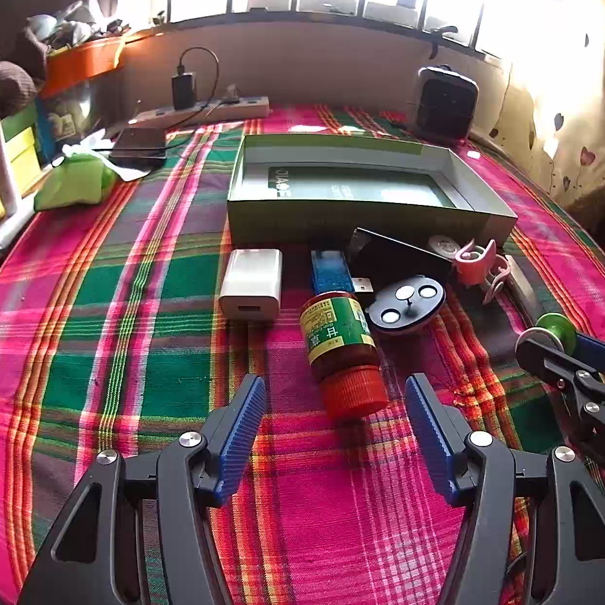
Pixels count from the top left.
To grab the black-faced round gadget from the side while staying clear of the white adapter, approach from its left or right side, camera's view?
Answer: right
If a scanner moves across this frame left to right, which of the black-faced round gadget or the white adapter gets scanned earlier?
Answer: the white adapter
